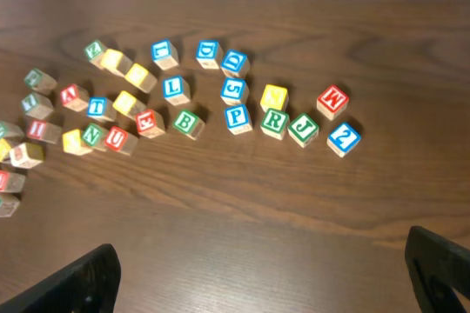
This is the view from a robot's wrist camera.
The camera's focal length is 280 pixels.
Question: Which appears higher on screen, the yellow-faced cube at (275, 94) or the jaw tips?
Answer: The yellow-faced cube at (275, 94).

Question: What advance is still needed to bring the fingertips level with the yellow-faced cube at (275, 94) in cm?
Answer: 30.9cm.

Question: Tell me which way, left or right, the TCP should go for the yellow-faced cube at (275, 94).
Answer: Right.

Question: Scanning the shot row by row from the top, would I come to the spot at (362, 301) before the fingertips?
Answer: No.

